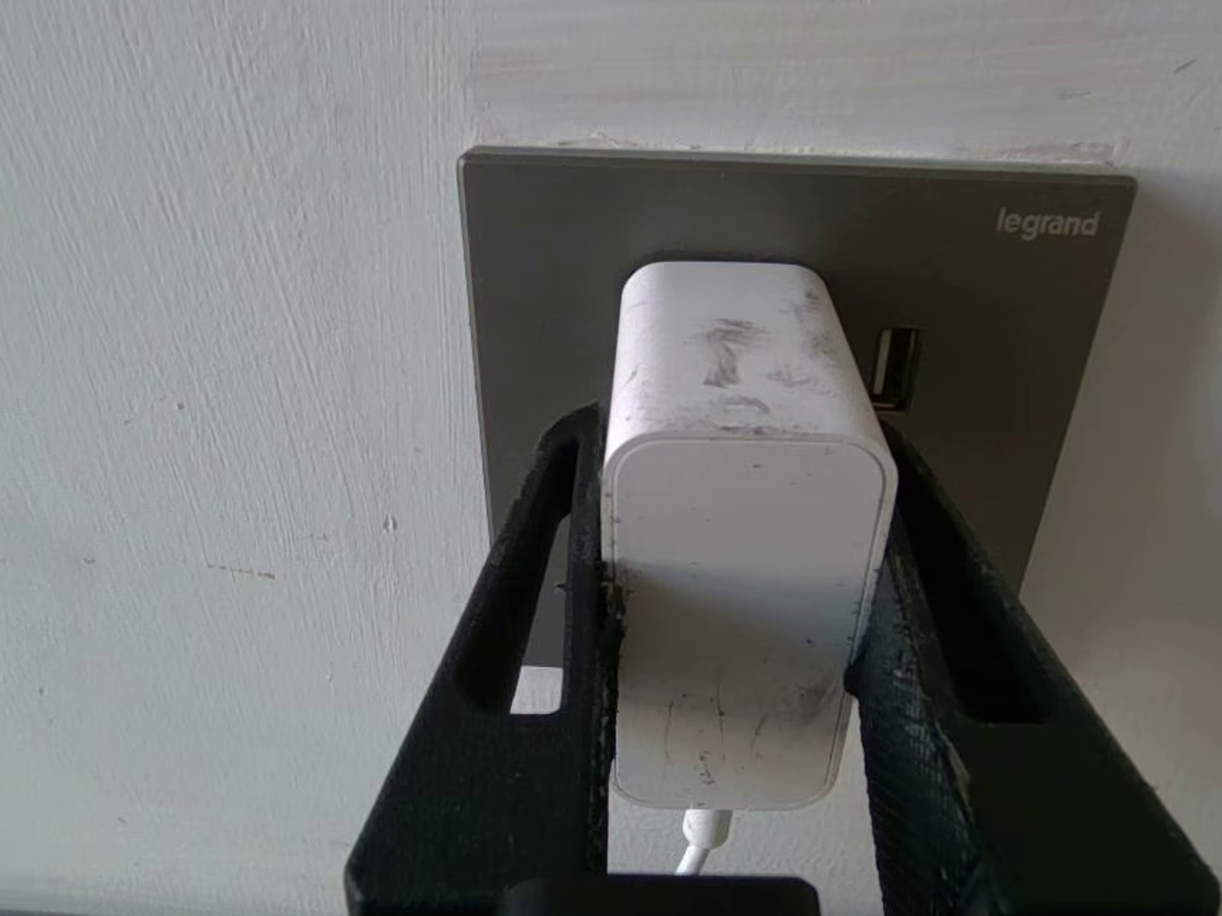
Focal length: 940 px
(1) From end to end, how long is the adapter (centimetres)? No need to be exact.
Solution: 7 centimeters
(2) ok so the socket and the adapter, which one is further away from the camera in this shot
Solution: The socket
(3) Quick check: width of the adapter (centimetres)? No need to be exact.
Solution: 3 centimeters
